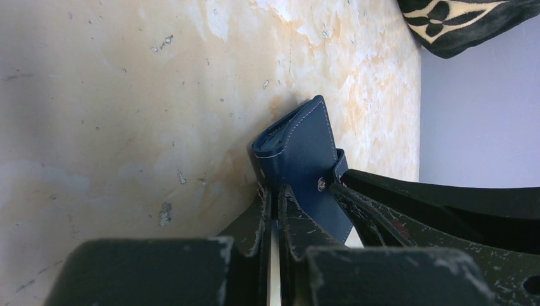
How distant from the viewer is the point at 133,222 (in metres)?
0.095

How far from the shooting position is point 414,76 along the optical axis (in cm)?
50.6

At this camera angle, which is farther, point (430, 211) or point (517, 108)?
point (517, 108)

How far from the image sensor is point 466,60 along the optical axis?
0.569m

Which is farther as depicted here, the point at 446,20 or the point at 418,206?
the point at 446,20

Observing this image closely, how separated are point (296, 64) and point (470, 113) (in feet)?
1.863

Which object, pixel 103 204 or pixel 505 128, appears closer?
pixel 103 204

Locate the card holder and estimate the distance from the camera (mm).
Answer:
(299,146), 148 mm

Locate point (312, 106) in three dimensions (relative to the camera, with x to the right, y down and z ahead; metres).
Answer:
(0.022, -0.027, 0.160)

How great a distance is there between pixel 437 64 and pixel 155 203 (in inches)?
26.52

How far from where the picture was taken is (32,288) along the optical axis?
0.242 ft

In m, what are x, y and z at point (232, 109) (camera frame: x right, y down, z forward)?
(-0.020, -0.021, 0.132)

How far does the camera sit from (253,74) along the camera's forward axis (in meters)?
0.143

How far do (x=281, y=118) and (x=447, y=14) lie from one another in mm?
358

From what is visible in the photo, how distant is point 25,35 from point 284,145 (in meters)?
0.099

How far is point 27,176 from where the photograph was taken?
0.236 ft

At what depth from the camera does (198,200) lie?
11.8 cm

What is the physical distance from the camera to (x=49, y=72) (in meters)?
0.075
